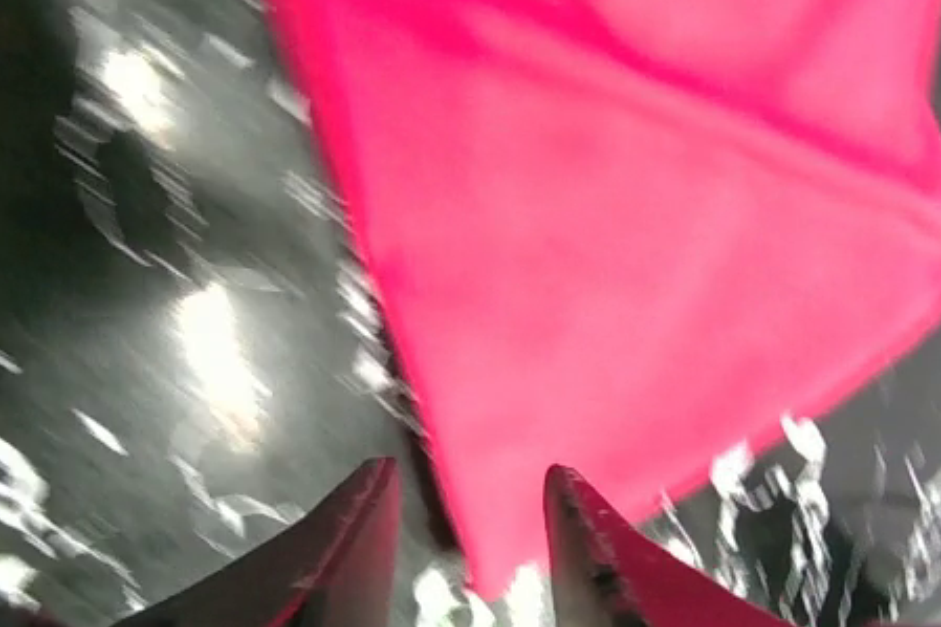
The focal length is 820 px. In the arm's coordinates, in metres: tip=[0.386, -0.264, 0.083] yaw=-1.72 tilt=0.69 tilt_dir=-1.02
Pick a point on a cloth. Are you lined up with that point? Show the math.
Cloth: at (642, 168)
Going straight down, the gripper lands at: (315, 343)
Gap right in the picture ≈ 0.082 m
Gap up in the picture ≈ 0.040 m
Picture right, in the arm's axes = (cos(yaw), sin(yaw)) = (cos(-1.72), sin(-1.72)) = (-0.149, -0.989)
Picture up, in the arm's axes = (-sin(yaw), cos(yaw)) = (0.989, -0.149)
Move = gap right × picture right + gap up × picture up = 0.082 × (-0.149, -0.989) + 0.040 × (0.989, -0.149) = (0.027, -0.087) m
New position = tip + move = (0.386, -0.264) + (0.027, -0.087) = (0.413, -0.351) m
Length of the move = √(0.027² + (-0.087)²) = 0.091 m
Lined up (within 0.02 m)? 0.091 ≥ 0.02, so no
